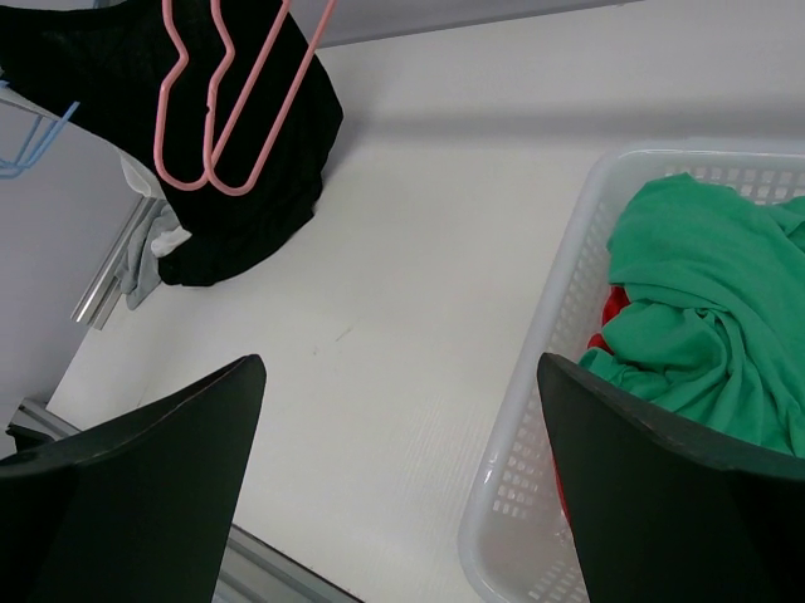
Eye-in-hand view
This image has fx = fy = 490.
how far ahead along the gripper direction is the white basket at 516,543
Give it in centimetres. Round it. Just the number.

1

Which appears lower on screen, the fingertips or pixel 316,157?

the fingertips

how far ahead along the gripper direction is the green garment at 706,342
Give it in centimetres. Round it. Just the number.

7

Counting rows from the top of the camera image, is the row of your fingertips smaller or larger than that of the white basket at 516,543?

smaller

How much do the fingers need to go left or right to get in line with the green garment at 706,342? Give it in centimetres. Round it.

17 to the right

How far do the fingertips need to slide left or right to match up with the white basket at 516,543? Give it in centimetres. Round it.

8 to the right

